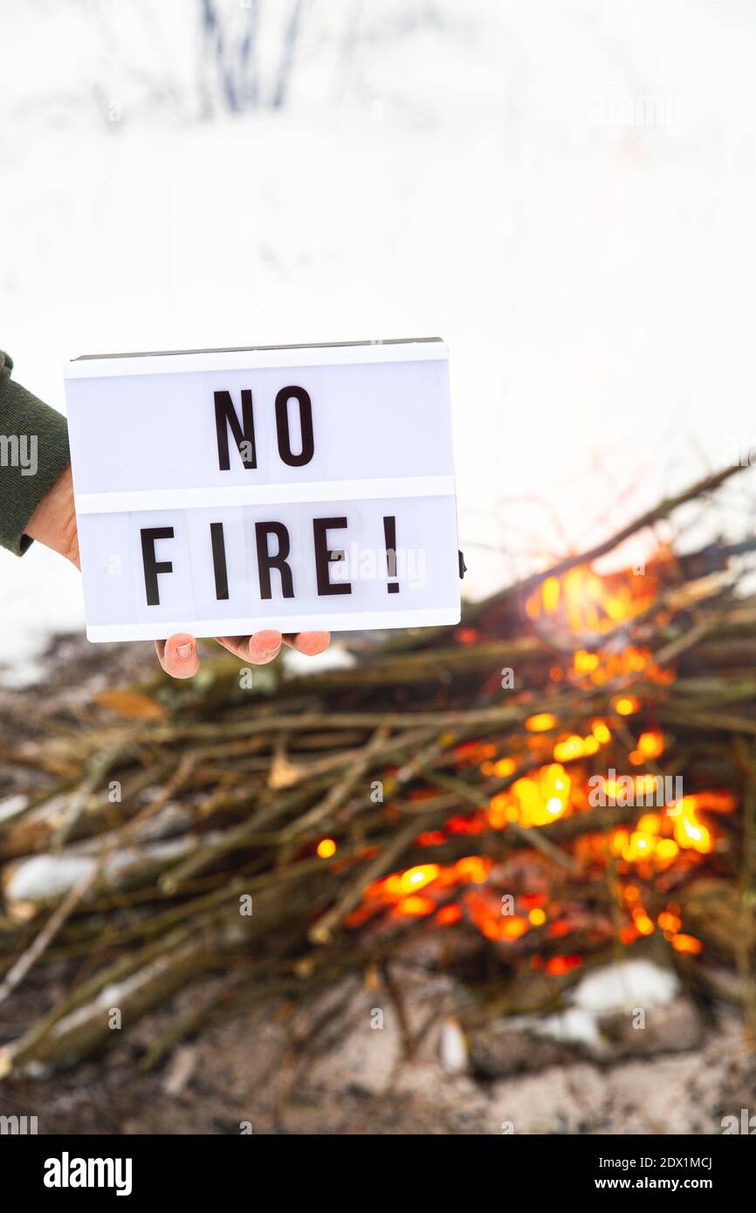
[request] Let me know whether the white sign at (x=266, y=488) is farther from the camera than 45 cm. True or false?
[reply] True.
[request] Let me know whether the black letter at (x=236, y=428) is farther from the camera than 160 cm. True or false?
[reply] False.
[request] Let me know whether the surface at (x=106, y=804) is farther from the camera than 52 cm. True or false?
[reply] True.
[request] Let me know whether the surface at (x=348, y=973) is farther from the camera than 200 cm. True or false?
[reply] False.
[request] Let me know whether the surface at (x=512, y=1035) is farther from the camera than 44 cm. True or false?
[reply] True.
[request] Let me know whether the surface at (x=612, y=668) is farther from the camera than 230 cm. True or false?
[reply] False.
